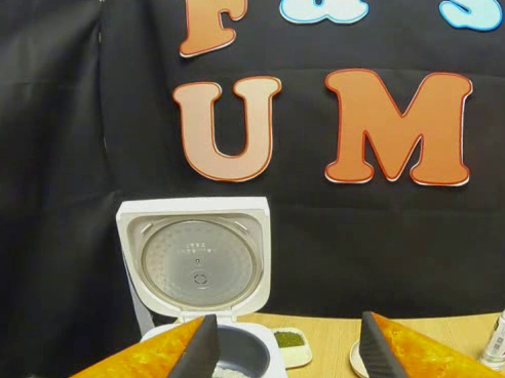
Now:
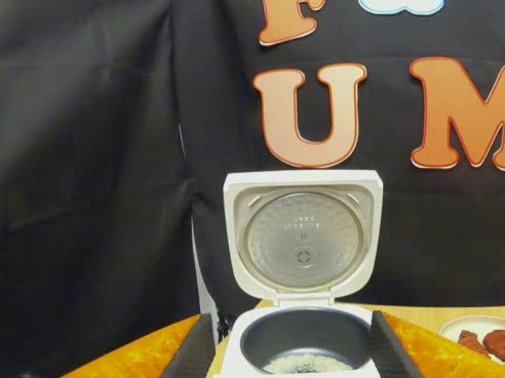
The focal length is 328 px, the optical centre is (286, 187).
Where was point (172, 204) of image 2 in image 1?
[98, 217]
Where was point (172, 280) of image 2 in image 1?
[104, 290]
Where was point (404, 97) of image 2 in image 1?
[320, 111]
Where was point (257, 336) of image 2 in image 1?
hidden
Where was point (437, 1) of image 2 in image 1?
[361, 8]
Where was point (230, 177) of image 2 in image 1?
[123, 206]
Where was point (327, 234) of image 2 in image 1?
[221, 258]
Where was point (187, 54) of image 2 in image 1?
[113, 65]
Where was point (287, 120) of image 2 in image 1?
[205, 134]
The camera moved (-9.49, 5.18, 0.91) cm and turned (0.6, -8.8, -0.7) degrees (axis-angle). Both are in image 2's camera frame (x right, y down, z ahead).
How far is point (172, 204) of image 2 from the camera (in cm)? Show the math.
In image 1: (98, 217)
Lens distortion: too large to triangulate
Depth: about 102.4 cm
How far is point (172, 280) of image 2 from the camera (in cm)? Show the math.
In image 1: (104, 290)
Lens distortion: too large to triangulate
Depth: about 98.9 cm
